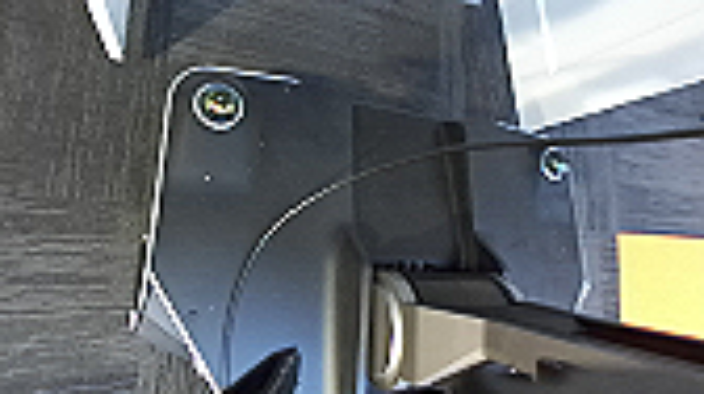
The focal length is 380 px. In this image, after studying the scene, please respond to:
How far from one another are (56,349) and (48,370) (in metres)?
0.031

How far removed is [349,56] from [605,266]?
911mm

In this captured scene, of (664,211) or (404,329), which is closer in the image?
(404,329)

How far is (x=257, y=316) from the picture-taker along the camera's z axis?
401 millimetres

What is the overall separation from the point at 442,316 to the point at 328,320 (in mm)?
147

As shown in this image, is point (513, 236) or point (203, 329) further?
point (513, 236)

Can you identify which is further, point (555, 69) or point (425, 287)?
point (555, 69)

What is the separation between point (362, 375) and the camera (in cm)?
40.6

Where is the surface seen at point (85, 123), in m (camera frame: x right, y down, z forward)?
(-0.419, -0.135, 0.601)

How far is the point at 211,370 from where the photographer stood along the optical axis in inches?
14.71

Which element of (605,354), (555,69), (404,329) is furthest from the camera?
(555,69)

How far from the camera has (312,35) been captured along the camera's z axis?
776 millimetres

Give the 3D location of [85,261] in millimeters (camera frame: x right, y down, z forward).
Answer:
(-408, 86, 586)

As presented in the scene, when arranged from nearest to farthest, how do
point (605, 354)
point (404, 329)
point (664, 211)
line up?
point (605, 354), point (404, 329), point (664, 211)

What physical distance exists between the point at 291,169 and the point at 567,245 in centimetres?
47.5

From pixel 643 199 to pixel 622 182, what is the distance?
0.103 meters

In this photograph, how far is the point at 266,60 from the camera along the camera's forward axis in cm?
73.3

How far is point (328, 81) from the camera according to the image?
784mm

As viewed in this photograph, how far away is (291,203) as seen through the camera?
0.442 metres

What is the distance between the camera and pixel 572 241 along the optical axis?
62.4 cm

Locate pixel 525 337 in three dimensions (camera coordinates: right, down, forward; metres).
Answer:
(0.125, 0.091, 0.263)

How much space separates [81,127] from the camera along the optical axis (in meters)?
0.598

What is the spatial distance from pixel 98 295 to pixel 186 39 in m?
0.461
